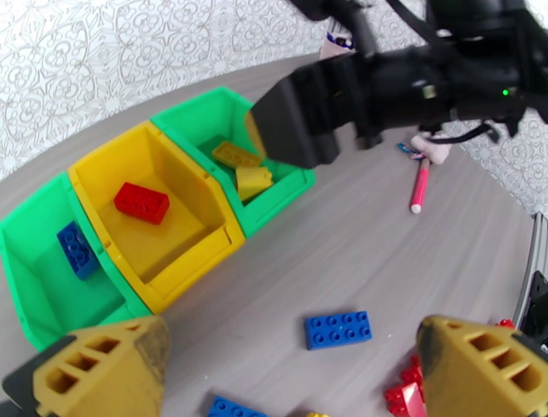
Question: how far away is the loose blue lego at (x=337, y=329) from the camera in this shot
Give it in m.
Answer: 0.253 m

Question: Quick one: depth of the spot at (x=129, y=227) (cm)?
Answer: 29.6 cm

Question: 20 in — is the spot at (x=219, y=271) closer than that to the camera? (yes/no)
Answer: yes

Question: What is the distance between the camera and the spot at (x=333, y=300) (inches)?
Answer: 11.5 in

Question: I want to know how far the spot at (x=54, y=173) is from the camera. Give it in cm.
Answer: 32.0 cm

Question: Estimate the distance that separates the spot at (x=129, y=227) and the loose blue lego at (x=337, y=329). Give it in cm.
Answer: 25.3 cm

